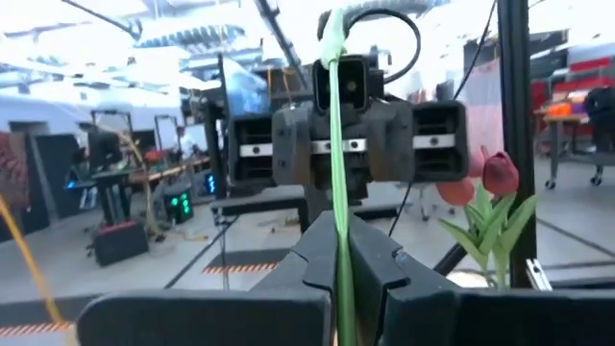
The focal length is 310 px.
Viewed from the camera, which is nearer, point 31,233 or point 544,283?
point 544,283

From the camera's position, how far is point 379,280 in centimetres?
6.5

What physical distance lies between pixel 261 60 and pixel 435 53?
261.9cm

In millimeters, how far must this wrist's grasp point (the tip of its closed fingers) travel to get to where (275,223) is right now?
4197

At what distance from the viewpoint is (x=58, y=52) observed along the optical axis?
4306mm

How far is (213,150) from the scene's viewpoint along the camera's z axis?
126.1 cm

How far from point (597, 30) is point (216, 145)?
19.231 ft

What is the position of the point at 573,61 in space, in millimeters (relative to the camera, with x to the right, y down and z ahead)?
(4039, -1766, 4727)

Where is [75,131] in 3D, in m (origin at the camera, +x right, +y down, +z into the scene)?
(-3.820, -0.731, 5.013)

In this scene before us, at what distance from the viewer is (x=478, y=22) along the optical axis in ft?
14.450

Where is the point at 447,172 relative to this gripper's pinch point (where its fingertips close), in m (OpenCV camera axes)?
(0.096, -0.022, 0.130)

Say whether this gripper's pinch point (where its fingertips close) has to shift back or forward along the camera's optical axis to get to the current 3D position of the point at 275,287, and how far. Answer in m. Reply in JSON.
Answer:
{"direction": "back", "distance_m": 0.051}

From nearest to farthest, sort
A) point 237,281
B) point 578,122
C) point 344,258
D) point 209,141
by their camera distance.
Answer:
point 344,258 → point 209,141 → point 237,281 → point 578,122

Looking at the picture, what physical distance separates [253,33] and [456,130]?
4.790 metres

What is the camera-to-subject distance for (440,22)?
14.673 ft

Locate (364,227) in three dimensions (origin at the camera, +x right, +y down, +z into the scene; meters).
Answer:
(0.016, 0.015, 0.089)

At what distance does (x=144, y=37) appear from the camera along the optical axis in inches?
168.87

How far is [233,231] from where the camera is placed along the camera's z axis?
412.4 cm

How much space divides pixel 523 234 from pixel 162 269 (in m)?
3.375

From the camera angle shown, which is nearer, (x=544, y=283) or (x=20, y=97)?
(x=544, y=283)

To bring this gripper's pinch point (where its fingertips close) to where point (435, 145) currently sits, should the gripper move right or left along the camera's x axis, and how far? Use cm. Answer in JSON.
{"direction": "right", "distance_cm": 8.6}

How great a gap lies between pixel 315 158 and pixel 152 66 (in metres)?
5.716

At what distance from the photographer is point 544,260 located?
2.491 m

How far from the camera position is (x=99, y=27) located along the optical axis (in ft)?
13.873

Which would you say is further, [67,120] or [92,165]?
[67,120]

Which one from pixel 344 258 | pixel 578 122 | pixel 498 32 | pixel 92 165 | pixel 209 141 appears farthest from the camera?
pixel 578 122

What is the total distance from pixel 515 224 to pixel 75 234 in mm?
5986
